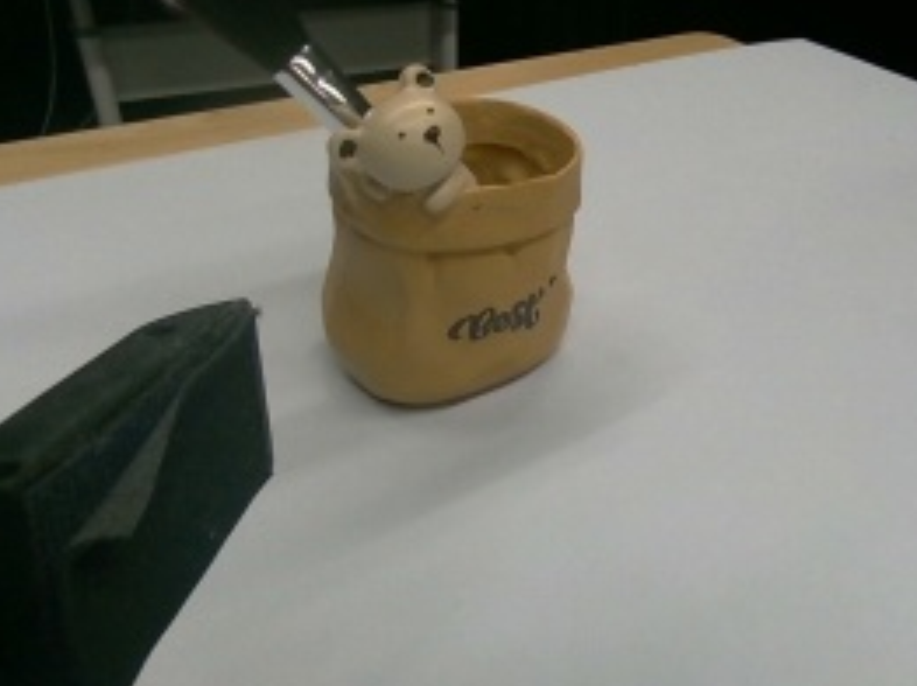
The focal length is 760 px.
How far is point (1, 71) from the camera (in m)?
1.434
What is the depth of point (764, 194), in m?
0.399
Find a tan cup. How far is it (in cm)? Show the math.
Position in the image: (446, 292)
Edges: (334, 243), (564, 260)
Size in pixels = sqrt((564 - 334)**2 + (260 - 243)**2) = 231 px
True size ~ 7.1 cm
Depth = focal length * true size / size in pixels = 760 * 7.1 / 231 = 23.4 cm
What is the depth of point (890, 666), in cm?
18.7
